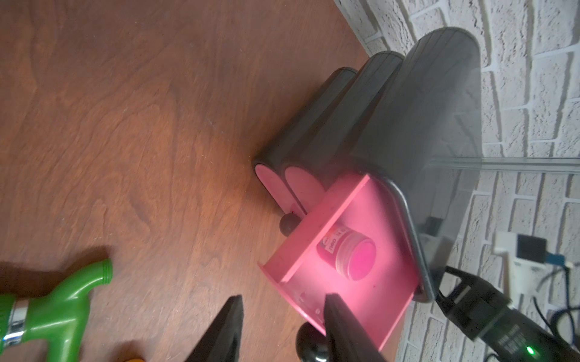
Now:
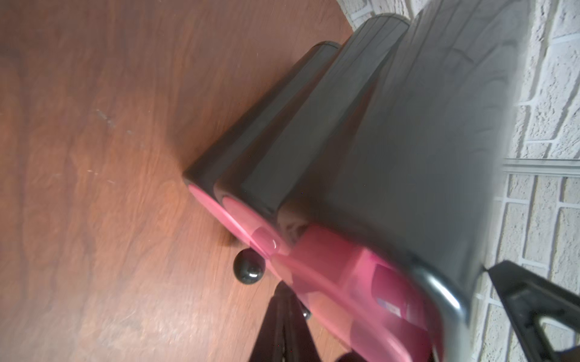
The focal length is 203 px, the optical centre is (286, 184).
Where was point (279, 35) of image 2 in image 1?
[311, 62]
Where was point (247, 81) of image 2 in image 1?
[289, 97]
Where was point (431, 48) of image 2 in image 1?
[405, 84]
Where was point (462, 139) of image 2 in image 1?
[412, 131]
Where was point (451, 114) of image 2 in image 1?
[409, 120]
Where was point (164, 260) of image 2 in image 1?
[236, 217]
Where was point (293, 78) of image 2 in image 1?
[322, 95]
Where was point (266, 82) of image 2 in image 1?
[301, 97]
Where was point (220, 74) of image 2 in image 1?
[272, 93]
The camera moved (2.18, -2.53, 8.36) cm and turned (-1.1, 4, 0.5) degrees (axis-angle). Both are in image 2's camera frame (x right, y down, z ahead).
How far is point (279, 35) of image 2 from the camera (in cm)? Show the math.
In image 1: (311, 62)
Lens distortion: small, but non-square pixels can throw off triangulation
Estimated depth ~ 22.4 cm
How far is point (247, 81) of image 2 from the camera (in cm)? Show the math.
In image 1: (289, 97)
Lens distortion: small, but non-square pixels can throw off triangulation
Estimated depth ~ 20.4 cm
